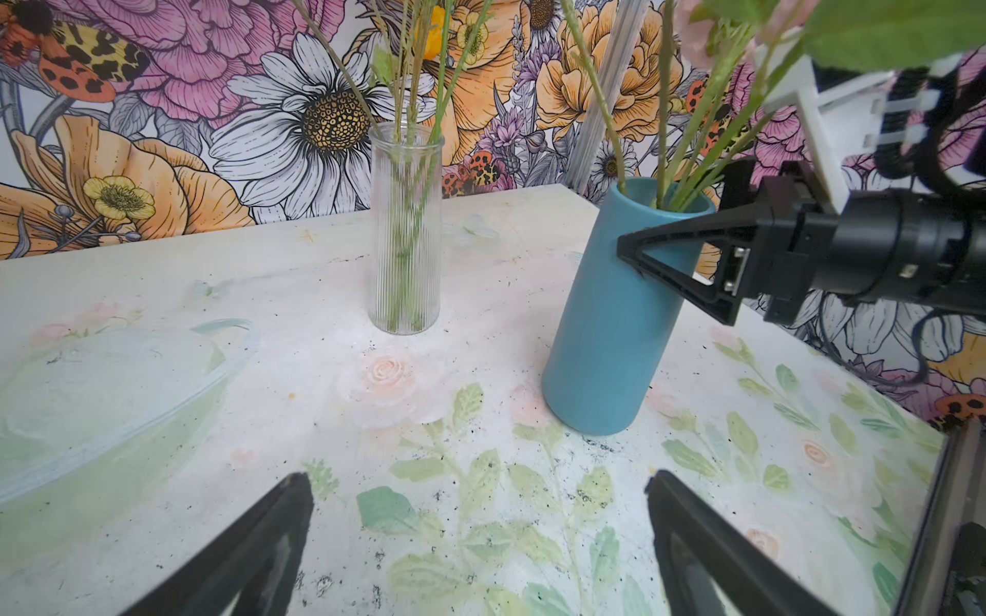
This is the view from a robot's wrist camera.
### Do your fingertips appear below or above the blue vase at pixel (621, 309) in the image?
In the image, the fingertips are below the blue vase at pixel (621, 309).

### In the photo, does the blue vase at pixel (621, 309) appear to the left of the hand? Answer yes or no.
no

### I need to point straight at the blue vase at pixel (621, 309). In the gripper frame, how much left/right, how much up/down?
Move the gripper 11.0cm to the right and 3.8cm down.

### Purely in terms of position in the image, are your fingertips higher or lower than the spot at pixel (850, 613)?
In the image, the fingertips appear higher than the spot at pixel (850, 613).

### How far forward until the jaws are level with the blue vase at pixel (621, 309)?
That'd be 16.9cm.

